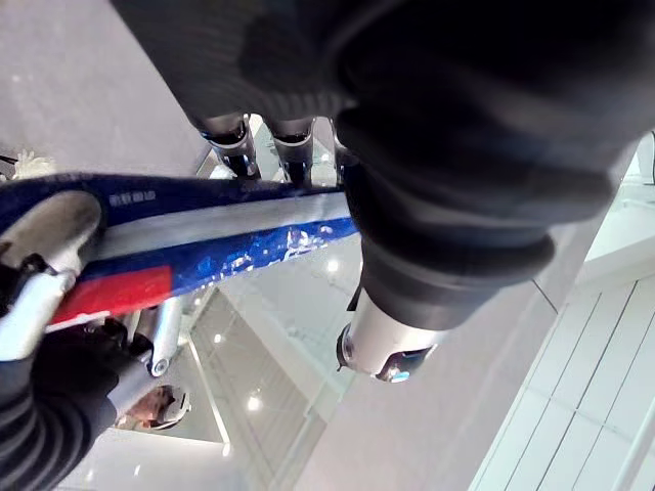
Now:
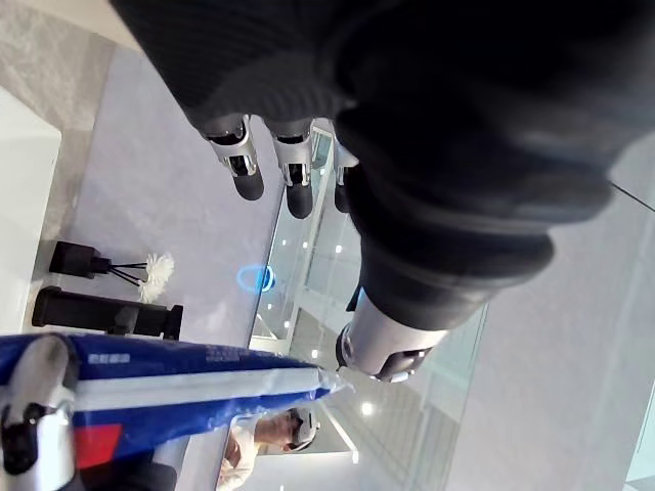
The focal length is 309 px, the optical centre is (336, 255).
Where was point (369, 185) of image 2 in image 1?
on the gripper
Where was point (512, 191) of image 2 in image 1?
on the gripper
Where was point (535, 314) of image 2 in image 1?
hidden
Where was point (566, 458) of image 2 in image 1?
[410, 476]
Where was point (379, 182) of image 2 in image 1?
on the gripper
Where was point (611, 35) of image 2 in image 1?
on the gripper
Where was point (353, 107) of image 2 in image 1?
on the gripper
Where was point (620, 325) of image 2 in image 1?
[485, 368]
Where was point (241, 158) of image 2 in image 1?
on the gripper
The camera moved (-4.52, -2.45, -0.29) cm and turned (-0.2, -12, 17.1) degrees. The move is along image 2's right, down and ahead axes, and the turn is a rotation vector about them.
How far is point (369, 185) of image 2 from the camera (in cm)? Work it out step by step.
Match in image 1: it moves with the camera, so can't triangulate
Depth by eye ≈ 8.0 cm
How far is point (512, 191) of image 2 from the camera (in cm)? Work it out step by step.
Match in image 1: it moves with the camera, so can't triangulate
Depth by eye ≈ 6.1 cm
